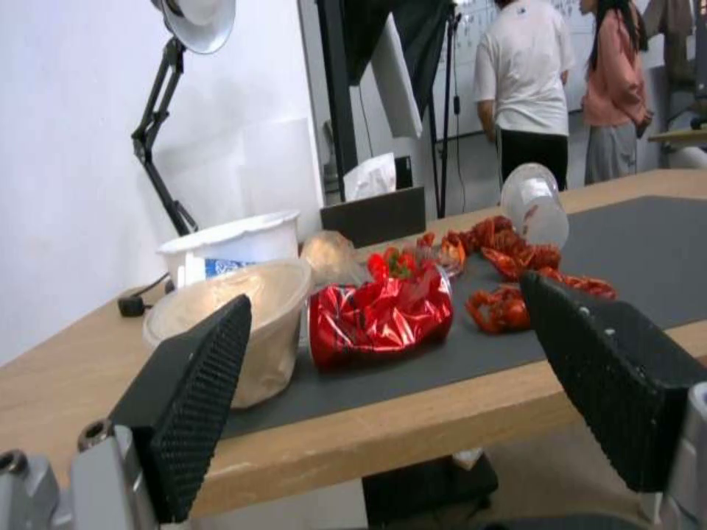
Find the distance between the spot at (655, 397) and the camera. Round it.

7 centimetres

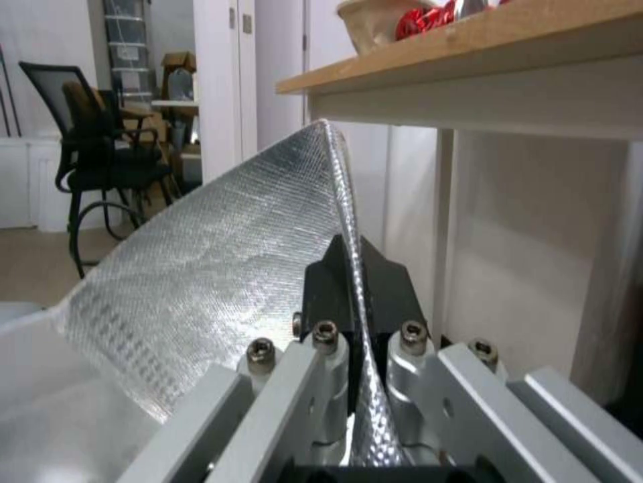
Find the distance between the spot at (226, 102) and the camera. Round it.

108 centimetres

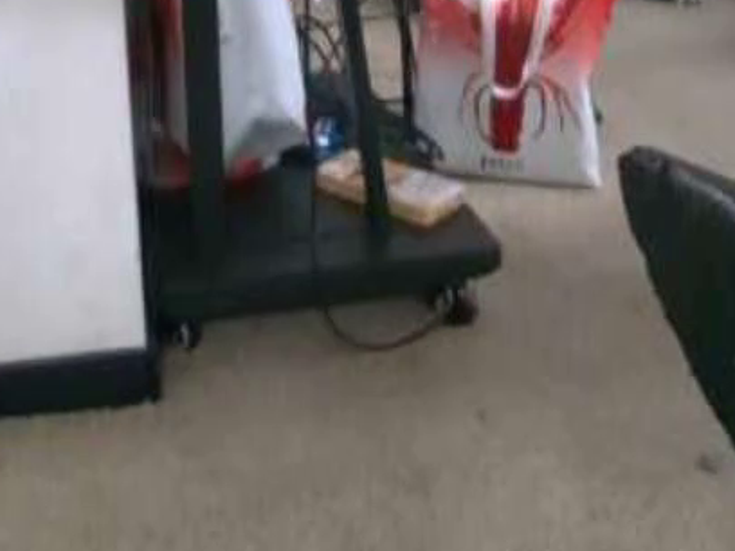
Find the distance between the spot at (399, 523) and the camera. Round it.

81 centimetres

